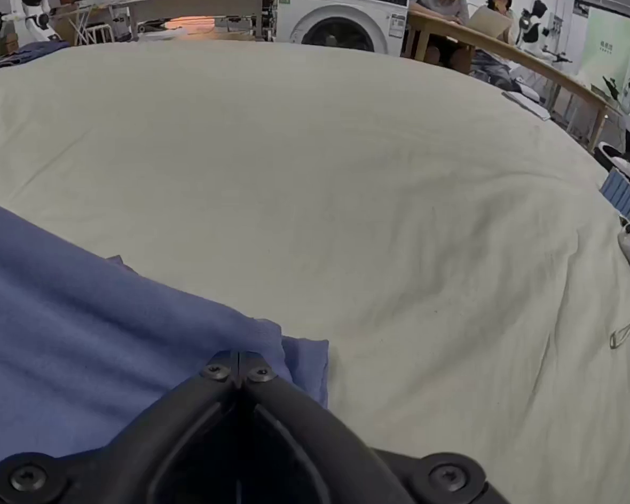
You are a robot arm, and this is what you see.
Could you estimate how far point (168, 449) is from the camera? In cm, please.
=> About 8.8 cm.
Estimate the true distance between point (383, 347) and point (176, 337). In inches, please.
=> Around 4.4 in, point to point.
